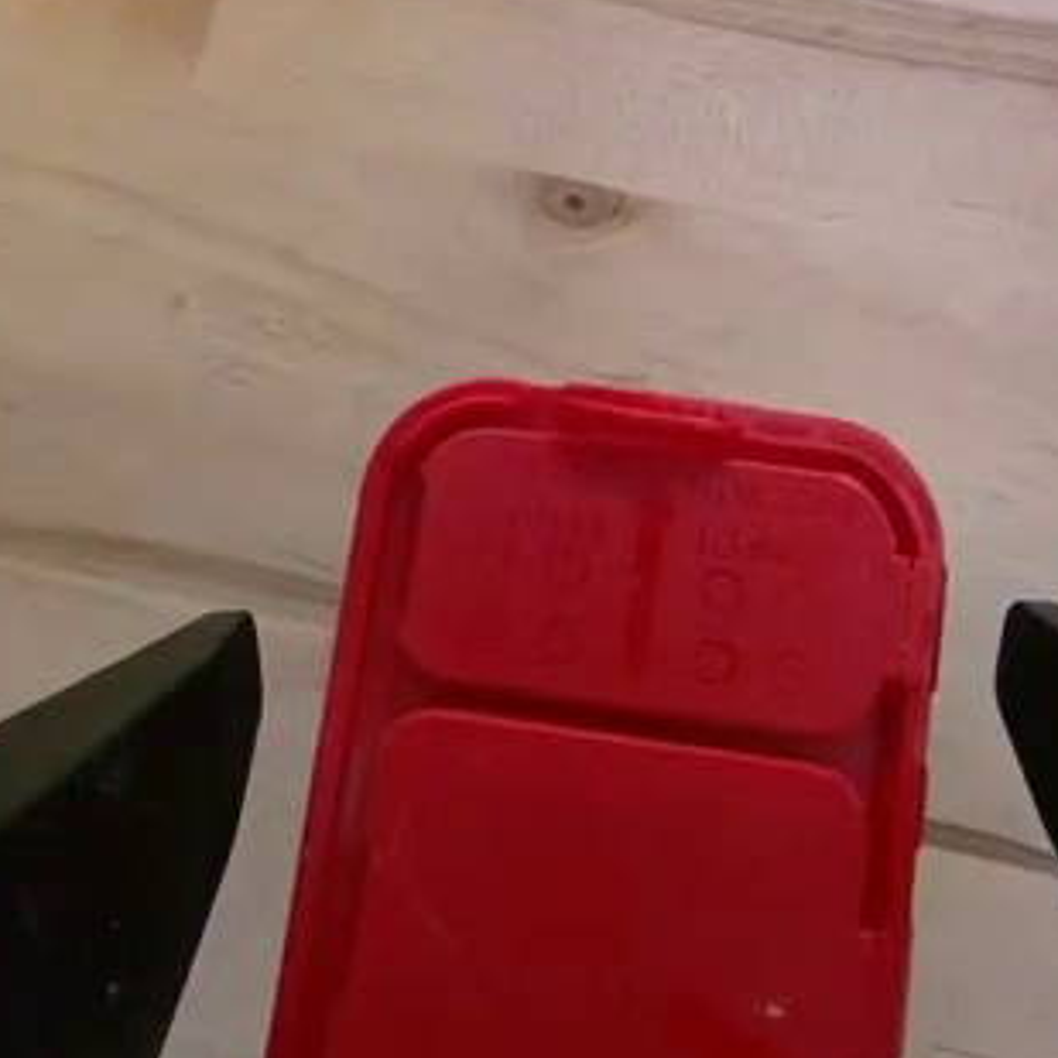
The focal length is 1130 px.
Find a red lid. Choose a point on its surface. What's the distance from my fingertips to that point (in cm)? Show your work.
Where the fingertips would meet: pixel (664, 675), depth: about 10.9 cm
Red lid: pixel (614, 813), depth: about 8.6 cm
Forward = object depth - fingertip depth = 8.6 - 10.9 = -2.3 cm
Right of the fingertips: about -0.6 cm
Down from the fingertips: about 0.7 cm
Distance = sqrt(forward^2 + right^2 + down^2) = sqrt((-2.3)^2 + (-0.6)^2 + 0.7^2) = 2.5 cm
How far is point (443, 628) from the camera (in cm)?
8.9
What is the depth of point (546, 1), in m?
0.19
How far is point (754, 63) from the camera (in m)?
0.18
